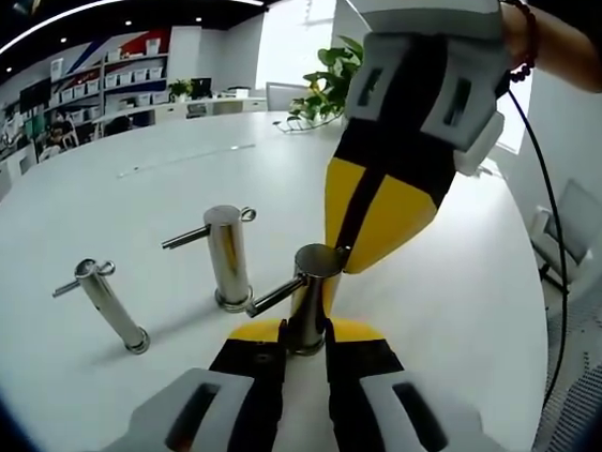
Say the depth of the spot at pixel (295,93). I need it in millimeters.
Around 1558 mm
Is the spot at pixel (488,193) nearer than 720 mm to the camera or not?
Yes
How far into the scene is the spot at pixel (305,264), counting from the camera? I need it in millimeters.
Around 88 mm
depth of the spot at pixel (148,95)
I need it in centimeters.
Around 340.2 cm
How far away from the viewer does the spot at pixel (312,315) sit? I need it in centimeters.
Around 9.6 cm
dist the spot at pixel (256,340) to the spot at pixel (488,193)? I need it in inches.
Around 24.9 in
